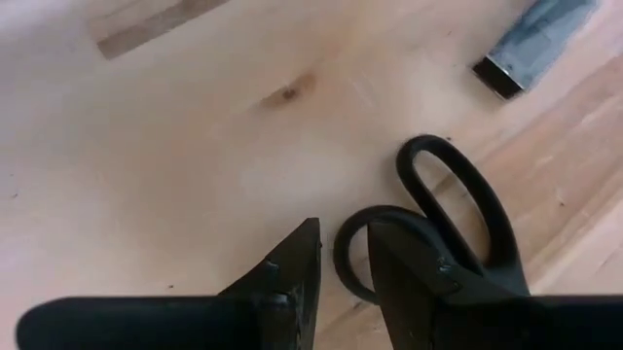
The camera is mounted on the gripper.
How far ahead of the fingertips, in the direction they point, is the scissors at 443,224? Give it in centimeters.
Estimated 1.6 cm.

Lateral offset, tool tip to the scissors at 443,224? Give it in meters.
Best guess: 0.041 m right.

